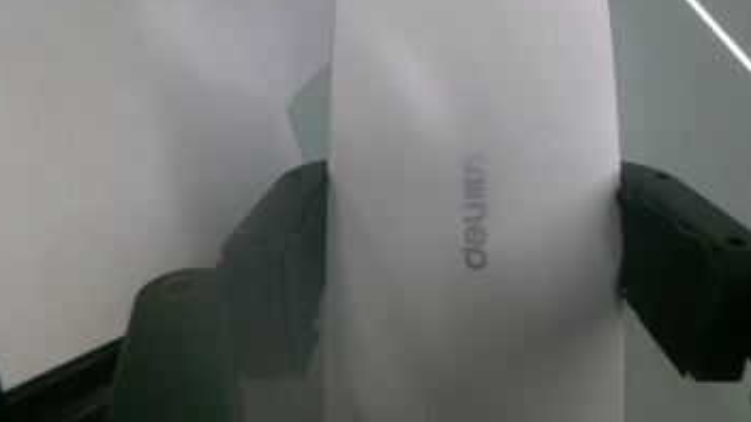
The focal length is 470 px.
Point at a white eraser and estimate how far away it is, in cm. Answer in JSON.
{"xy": [476, 309], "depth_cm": 7.7}
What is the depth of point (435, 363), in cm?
7.5
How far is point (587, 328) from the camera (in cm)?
7.7
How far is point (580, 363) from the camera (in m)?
0.076
